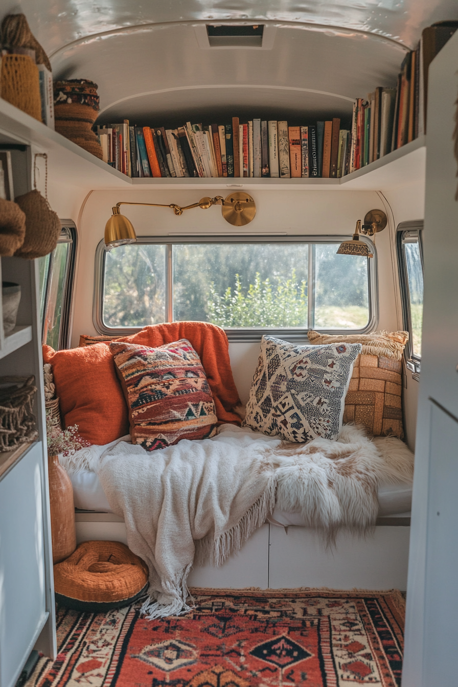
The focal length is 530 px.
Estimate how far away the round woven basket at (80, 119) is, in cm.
221.7
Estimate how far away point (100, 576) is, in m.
2.123
